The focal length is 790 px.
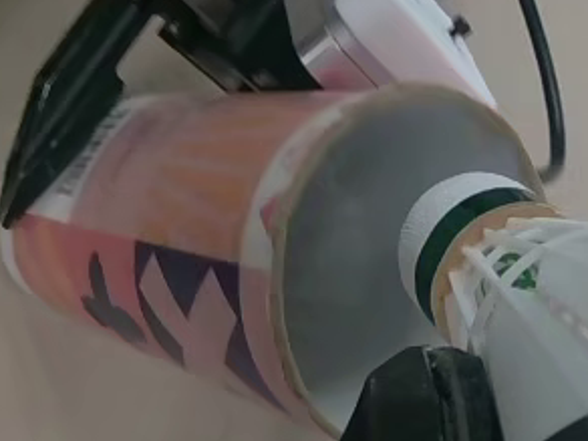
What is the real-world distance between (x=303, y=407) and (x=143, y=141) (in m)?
0.088

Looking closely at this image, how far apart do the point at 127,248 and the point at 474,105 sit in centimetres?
7.9

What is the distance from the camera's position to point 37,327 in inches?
9.32

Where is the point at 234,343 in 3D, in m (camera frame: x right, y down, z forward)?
(-0.010, 0.021, 0.137)

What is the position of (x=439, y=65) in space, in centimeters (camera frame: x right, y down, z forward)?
(3.4, -3.6, 18.4)

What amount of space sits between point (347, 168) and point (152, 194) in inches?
2.24

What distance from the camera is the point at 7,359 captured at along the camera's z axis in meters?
0.228

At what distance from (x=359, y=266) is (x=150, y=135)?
8.1 centimetres

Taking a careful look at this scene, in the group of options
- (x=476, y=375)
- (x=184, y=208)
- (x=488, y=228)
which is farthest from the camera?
(x=184, y=208)

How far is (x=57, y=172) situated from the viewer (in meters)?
0.210

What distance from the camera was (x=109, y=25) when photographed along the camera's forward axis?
0.651 feet

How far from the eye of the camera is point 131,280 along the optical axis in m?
0.172

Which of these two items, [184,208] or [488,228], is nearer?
[488,228]

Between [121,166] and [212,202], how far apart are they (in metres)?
0.051

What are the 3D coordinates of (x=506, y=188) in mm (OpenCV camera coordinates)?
(32, -5, 118)

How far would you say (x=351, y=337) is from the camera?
0.125 metres

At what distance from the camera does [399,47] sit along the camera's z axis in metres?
0.180

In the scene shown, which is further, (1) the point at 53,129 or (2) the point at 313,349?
(1) the point at 53,129

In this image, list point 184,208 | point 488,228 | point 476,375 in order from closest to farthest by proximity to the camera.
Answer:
point 476,375, point 488,228, point 184,208

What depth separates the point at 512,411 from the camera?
0.070 meters

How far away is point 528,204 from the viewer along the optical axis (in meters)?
0.113

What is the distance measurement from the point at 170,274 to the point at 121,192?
3.5 cm

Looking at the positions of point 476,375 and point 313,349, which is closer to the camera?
point 476,375
